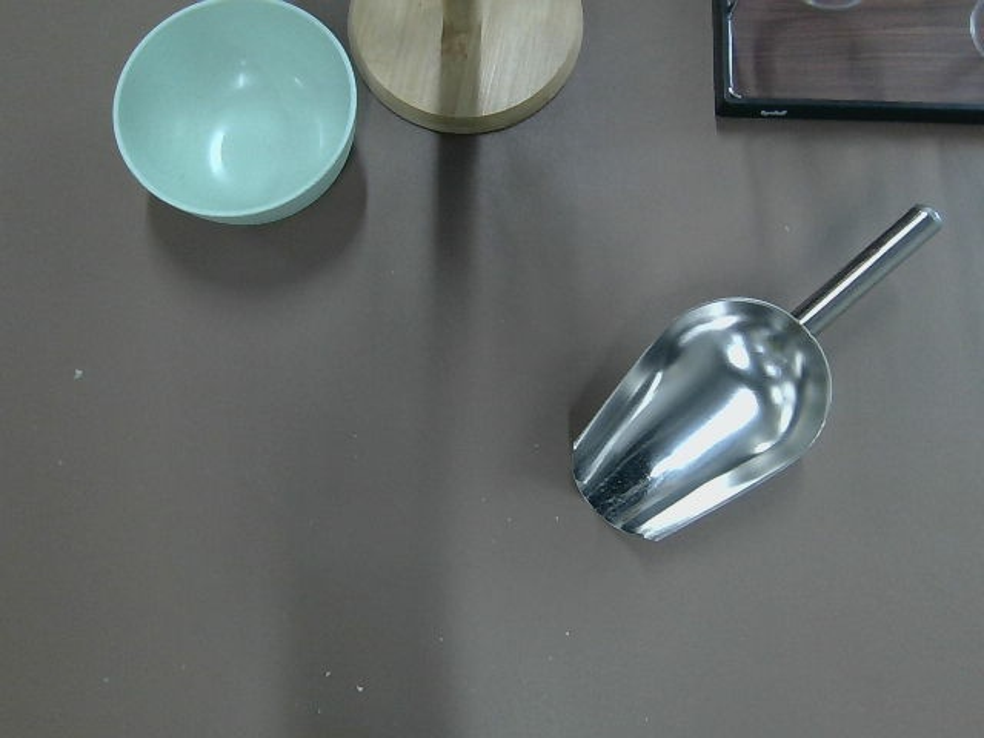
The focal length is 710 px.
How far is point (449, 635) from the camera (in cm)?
39.7
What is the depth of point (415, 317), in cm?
43.1
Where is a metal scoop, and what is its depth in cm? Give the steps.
Position in the image: (723, 403)
Edge pixels: (727, 298), (813, 442)
Apparent size = sqrt((813 - 727)^2 + (442 - 298)^2) = 168 px
Physical size: about 8.9 cm
Distance from the camera = focal length * physical size / apparent size = 710 * 8.9 / 168 = 37.6 cm
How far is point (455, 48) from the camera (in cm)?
45.0
